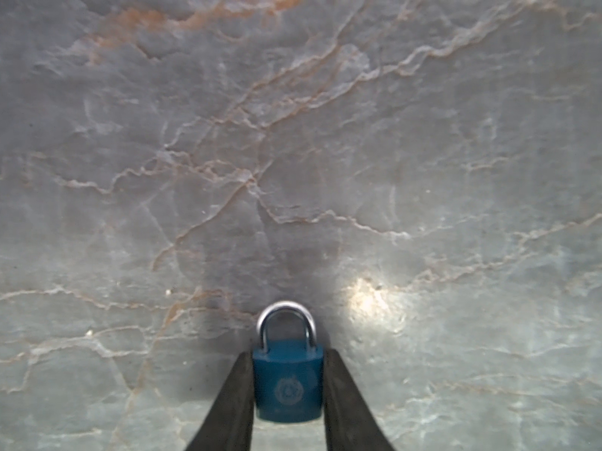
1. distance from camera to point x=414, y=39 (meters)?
0.080
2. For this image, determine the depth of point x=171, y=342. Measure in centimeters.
9.3
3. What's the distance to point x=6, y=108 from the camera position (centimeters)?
7.2
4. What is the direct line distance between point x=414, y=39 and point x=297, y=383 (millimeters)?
110
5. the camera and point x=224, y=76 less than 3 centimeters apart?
nope
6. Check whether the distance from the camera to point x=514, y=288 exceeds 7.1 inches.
nope
